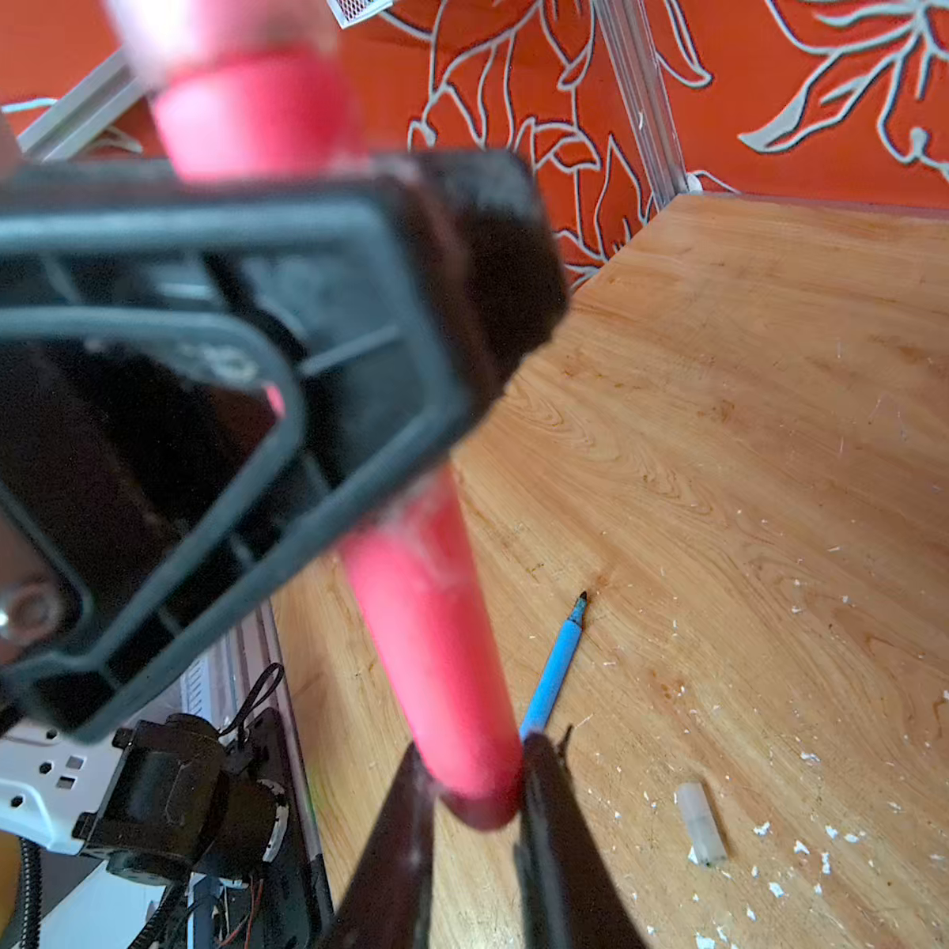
Is the blue pen located at [561, 657] beyond where the jaws end up after a 10 centimetres advance along their pointing direction? Write 1 for yes and 0 for no. -> 1
Give the sideways, vertical and forward/back distances from the fingertips to the red-pink pen located at [255, 41]. Round it. Write numbers in words. -> left two centimetres / up ten centimetres / back one centimetre
Before grasping the blue pen located at [561, 657], does the gripper need to go left? Write 1 for yes and 0 for no. -> 0
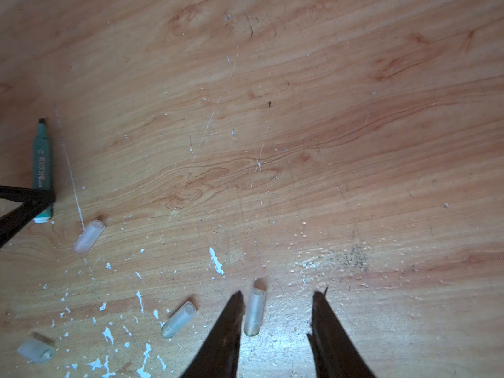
Is the pen cap located at [95, 227] beyond where the jaws end up after a 20 centimetres advance along their pointing direction? Write 1 for yes and 0 for no. -> 0
Give the sideways, vertical and forward/back distances from the fingertips to the green thin marker pen located at [41, 142]. Round it. Write numbers in words. -> left thirty centimetres / up one centimetre / forward twenty centimetres
Before grasping the pen cap located at [95, 227], does the gripper need to go left? Write 1 for yes and 0 for no. -> 1
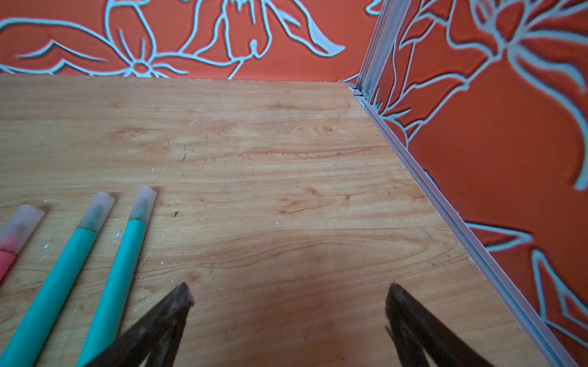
Is the translucent pen cap located at [145, 195] beyond where the jaws end up after a 8 centimetres advance along their pointing direction? Write 1 for yes and 0 for no. -> 1
Give the sideways, vertical and forward/back distances from the fingertips to the blue pen located at [103, 331]. Round it. Write numbers in words. -> left twelve centimetres / down five centimetres / forward one centimetre
Before grasping the translucent pen cap located at [145, 195], does the gripper need to go left? Write 1 for yes and 0 for no. -> 1
